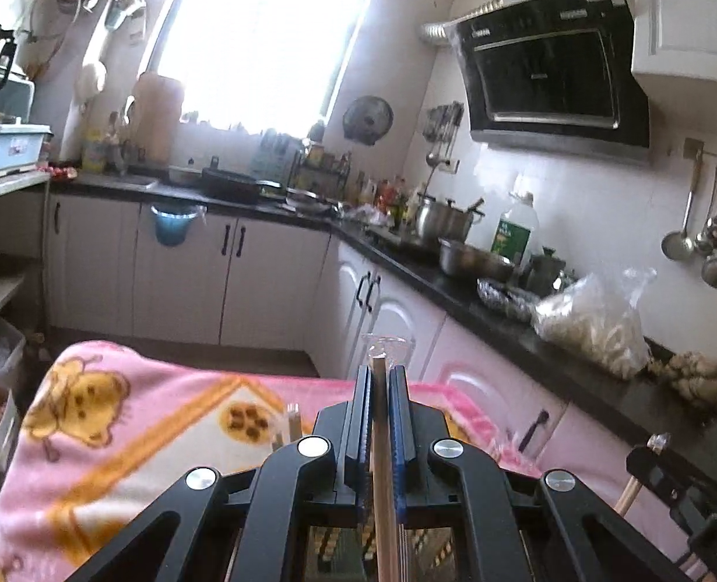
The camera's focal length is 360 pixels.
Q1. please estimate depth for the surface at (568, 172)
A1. about 1.127m

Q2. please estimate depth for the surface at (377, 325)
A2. about 1.166m

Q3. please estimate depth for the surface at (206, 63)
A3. about 1.573m

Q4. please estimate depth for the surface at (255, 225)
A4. about 1.411m

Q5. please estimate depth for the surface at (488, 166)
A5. about 1.514m

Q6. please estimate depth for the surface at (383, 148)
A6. about 2.041m

